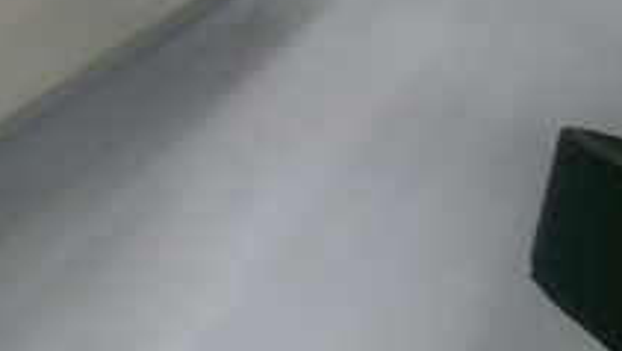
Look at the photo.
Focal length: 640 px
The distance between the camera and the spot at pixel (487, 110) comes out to 363 mm.
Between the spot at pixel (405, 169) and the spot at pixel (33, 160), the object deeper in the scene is the spot at pixel (405, 169).
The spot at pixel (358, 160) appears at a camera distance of 309 mm.
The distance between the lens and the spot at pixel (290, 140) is 304 mm.
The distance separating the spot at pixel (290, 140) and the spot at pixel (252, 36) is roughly 73 mm.
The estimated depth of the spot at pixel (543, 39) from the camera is 425 mm.
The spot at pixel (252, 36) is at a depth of 342 mm.
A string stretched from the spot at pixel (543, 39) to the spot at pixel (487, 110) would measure 93 mm.
